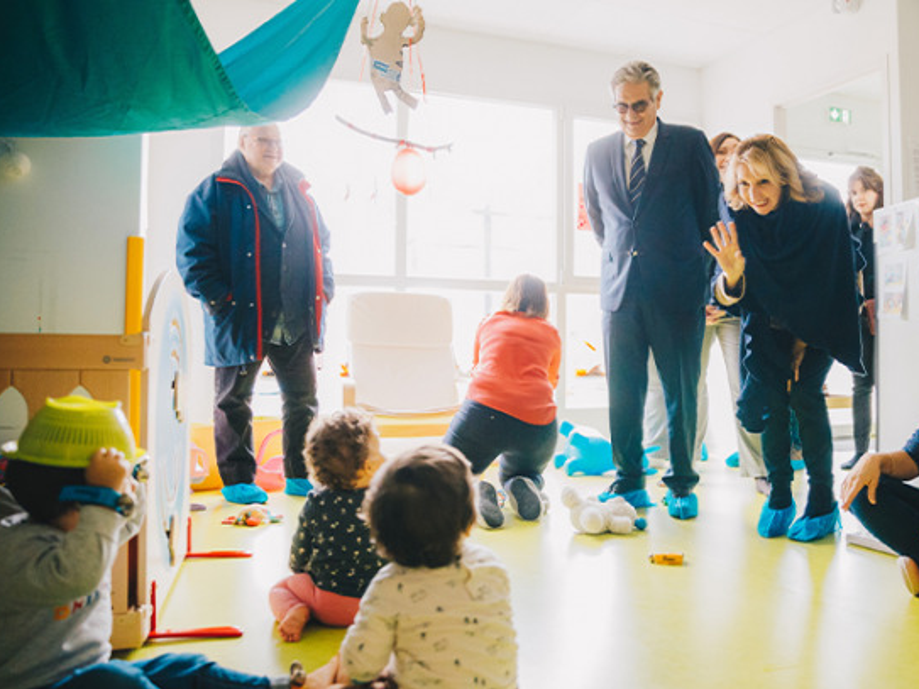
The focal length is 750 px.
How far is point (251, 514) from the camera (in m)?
2.451
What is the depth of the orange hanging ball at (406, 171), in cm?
388.7
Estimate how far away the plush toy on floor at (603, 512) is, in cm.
230.3
